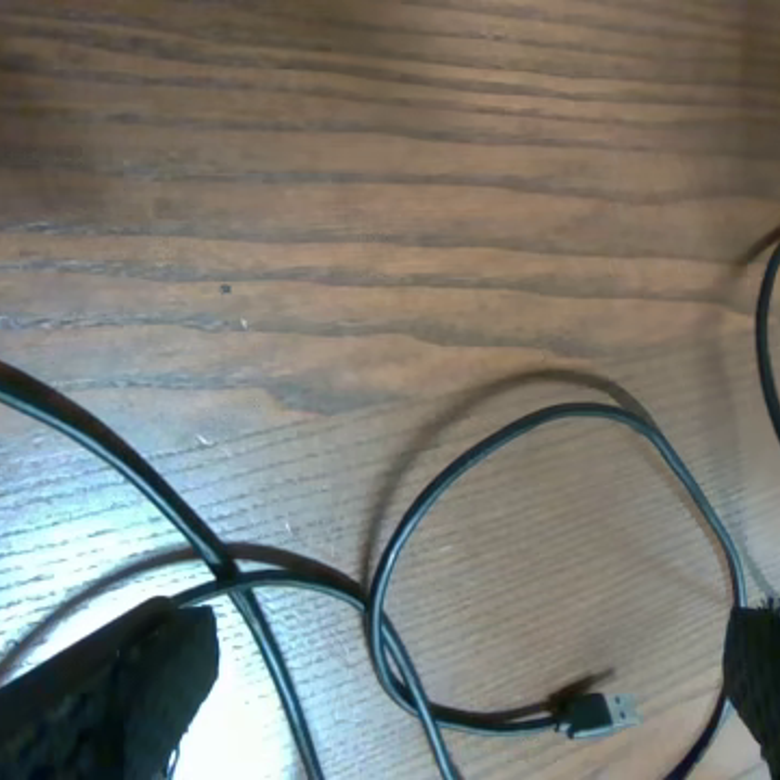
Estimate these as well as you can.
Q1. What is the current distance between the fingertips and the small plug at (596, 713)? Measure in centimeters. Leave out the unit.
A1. 20.5

